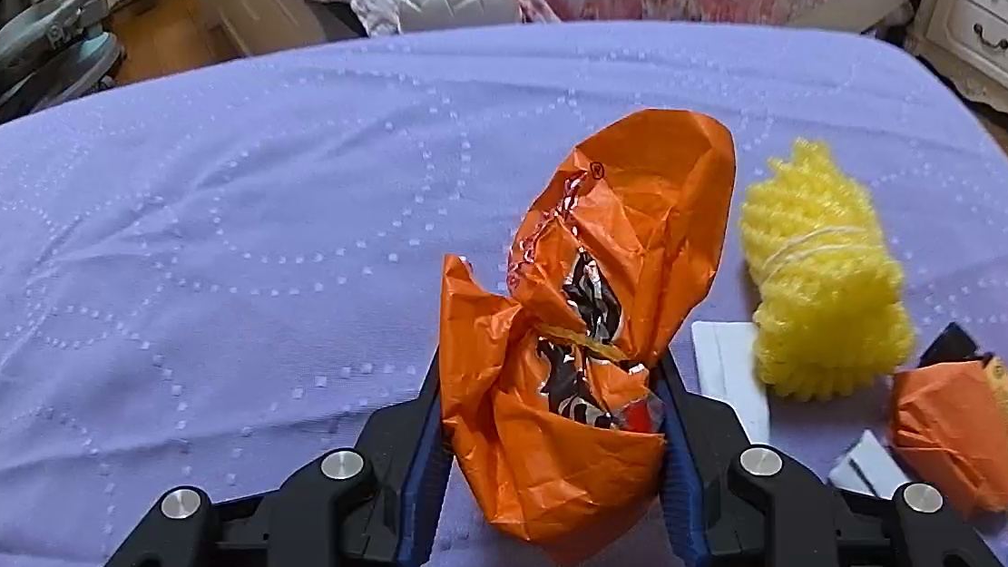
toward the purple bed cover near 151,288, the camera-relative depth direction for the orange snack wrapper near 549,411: farther
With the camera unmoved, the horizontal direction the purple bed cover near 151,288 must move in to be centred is right.
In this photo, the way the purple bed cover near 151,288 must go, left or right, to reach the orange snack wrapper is right.
